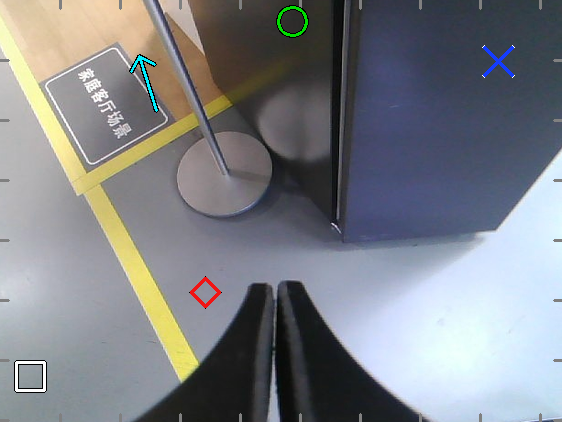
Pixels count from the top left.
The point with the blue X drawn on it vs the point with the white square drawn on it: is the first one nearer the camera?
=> Yes.
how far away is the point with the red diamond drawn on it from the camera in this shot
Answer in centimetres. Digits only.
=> 114.7
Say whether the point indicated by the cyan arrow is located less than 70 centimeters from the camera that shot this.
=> No.
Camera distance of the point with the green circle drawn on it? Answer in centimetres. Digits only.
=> 66.8
